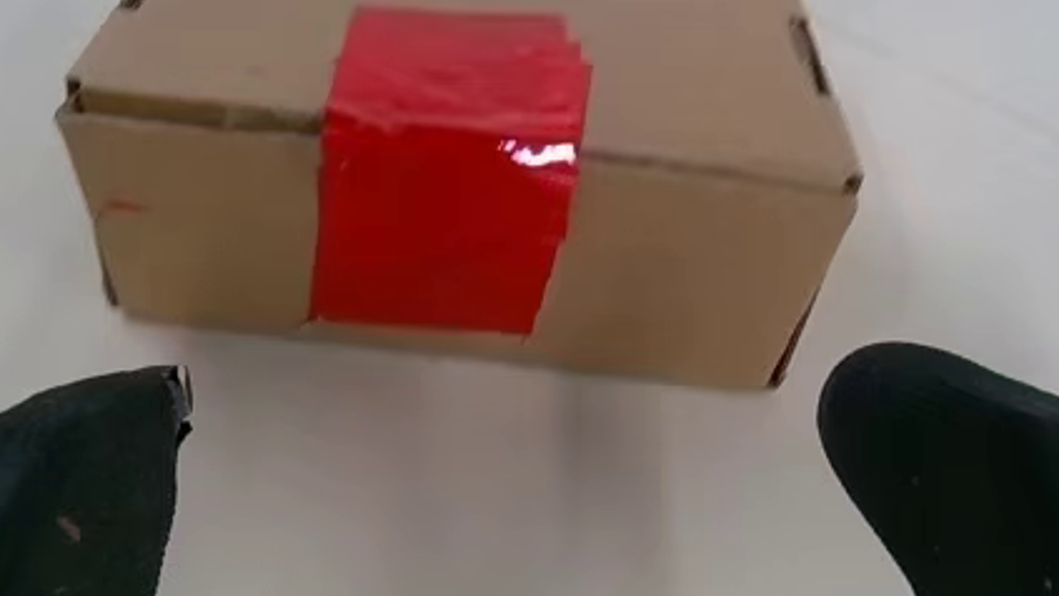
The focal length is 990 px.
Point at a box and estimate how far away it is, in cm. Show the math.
Location: (449, 149)
Endpoints: (68, 95), (856, 187)
Size in the image = sqrt((856 - 68)^2 + (187 - 95)^2) = 793 px
True size ≈ 13.6 cm
Depth = focal length * true size / size in the image = 990 * 13.6 / 793 = 17.0 cm
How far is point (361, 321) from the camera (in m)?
0.19
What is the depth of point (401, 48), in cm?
17.4
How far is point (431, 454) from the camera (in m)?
0.19
